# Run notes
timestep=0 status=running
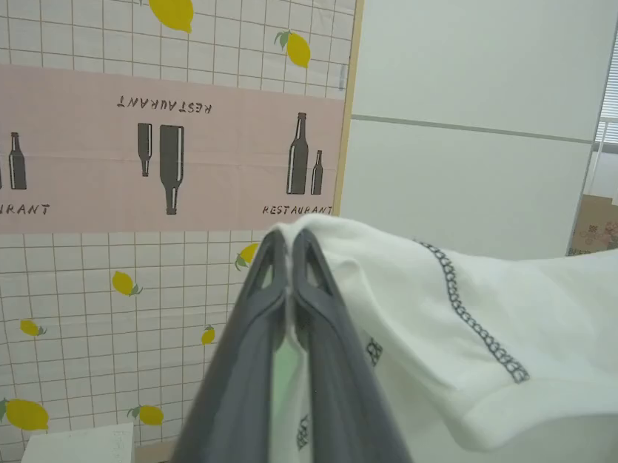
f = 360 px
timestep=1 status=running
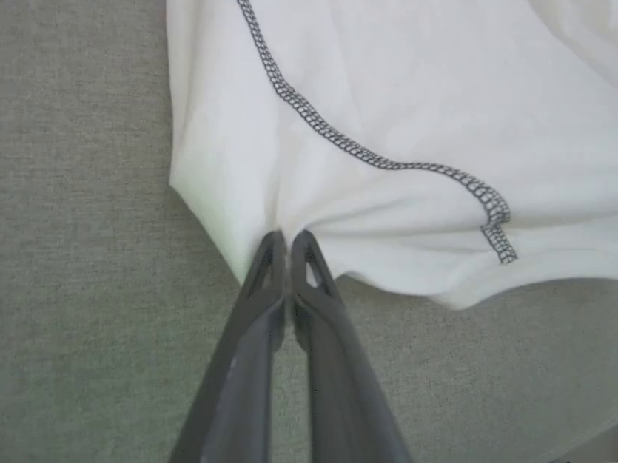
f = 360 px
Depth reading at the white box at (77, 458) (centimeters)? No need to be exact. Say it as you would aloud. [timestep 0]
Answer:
seventy-two centimetres
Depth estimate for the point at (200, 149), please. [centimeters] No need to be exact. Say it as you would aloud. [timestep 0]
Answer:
seventy-one centimetres
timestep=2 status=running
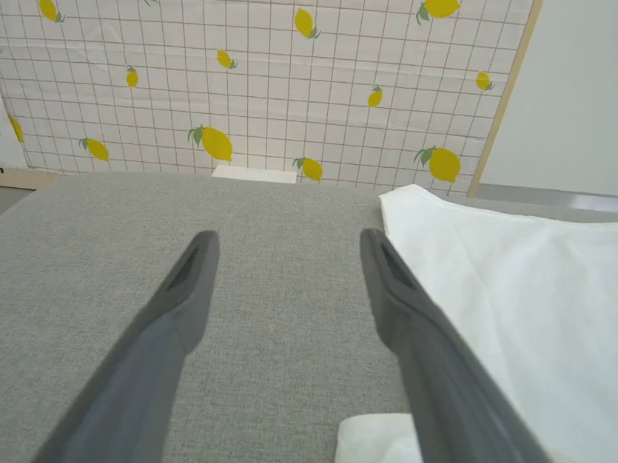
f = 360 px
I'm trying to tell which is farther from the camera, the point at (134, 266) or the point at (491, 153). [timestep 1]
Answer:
the point at (491, 153)
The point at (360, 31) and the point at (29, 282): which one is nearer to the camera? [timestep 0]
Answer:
the point at (29, 282)
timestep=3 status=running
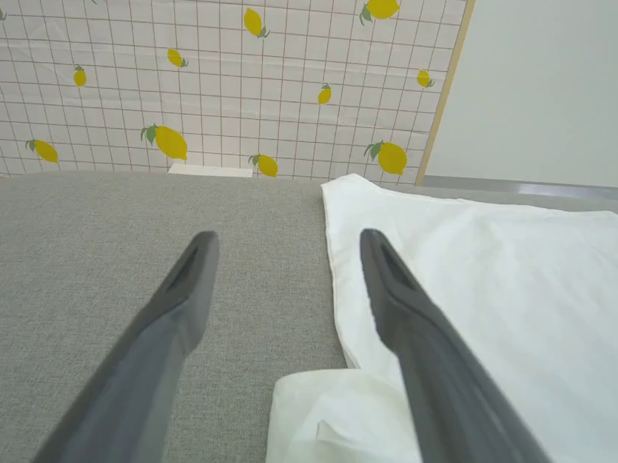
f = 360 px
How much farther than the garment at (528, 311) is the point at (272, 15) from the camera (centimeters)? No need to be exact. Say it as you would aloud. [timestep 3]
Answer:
forty-eight centimetres
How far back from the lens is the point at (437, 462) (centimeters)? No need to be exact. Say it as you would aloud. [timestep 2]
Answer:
seven centimetres
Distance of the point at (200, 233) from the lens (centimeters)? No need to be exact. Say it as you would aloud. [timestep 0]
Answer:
seventy-seven centimetres
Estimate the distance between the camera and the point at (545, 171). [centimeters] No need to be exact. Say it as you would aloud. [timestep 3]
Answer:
one hundred twenty-seven centimetres
